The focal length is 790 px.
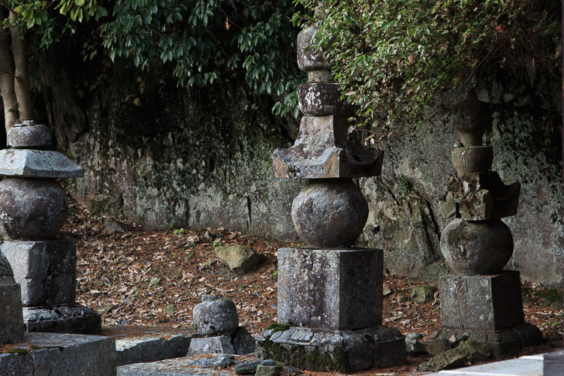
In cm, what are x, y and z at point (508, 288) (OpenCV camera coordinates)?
(186, 83, 663)

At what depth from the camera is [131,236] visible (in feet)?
35.8

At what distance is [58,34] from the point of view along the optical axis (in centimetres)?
1115

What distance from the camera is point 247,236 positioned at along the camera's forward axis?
34.2 feet

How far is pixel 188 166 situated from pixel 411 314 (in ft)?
13.7

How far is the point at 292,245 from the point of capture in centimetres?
986

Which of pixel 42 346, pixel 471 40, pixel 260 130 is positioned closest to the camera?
pixel 42 346

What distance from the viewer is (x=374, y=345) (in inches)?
217

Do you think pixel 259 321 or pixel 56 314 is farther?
pixel 259 321

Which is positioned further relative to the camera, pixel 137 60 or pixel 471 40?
pixel 137 60

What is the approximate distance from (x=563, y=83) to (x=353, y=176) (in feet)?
9.74

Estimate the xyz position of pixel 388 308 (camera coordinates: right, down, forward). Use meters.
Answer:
(1.12, 1.27, 8.39)

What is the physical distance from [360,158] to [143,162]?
20.7 feet

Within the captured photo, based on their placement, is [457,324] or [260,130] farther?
[260,130]

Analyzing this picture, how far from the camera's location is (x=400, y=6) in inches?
218

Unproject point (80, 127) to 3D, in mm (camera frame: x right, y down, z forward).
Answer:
(-3076, -918, 11939)

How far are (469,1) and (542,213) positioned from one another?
12.2 feet

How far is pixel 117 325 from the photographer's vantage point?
7.75 m

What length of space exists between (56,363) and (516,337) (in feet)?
13.2

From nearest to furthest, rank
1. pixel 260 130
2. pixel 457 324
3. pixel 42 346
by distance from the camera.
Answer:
1. pixel 42 346
2. pixel 457 324
3. pixel 260 130

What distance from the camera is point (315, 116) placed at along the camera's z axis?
5731 mm

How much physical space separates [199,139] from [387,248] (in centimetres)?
319

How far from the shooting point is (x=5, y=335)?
3.83 m
